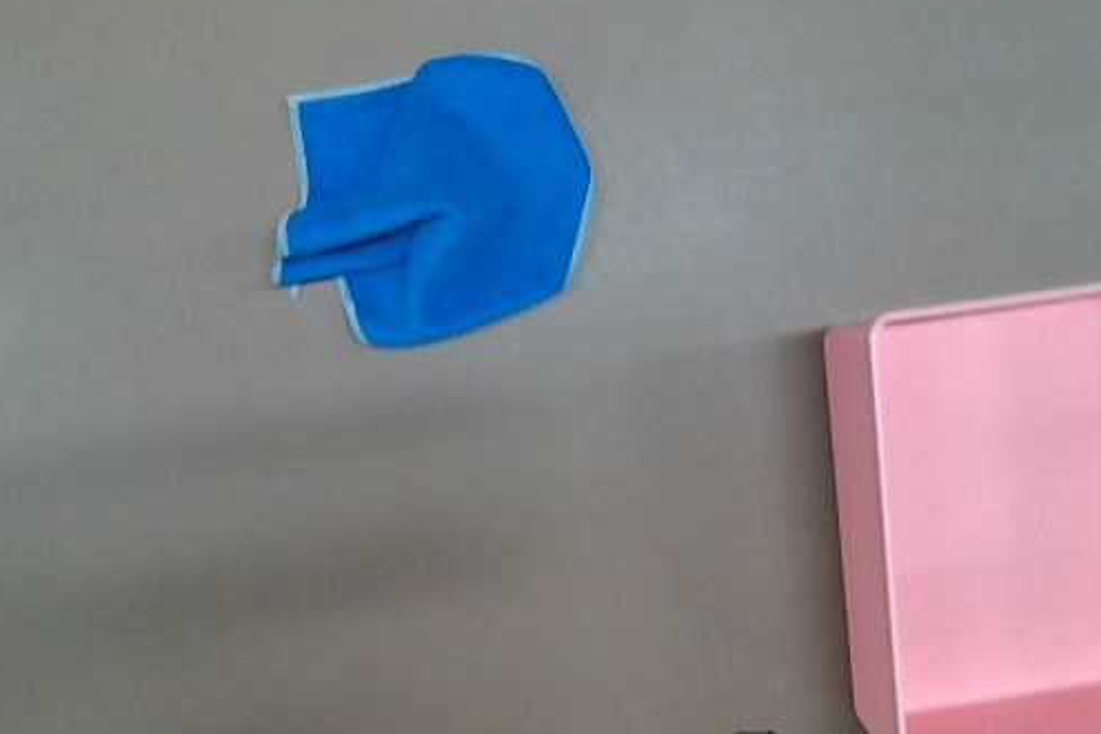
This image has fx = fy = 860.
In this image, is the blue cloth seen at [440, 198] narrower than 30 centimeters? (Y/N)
Y.
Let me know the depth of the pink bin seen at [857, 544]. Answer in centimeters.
59
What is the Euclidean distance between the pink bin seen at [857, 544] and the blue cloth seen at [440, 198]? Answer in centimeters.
37
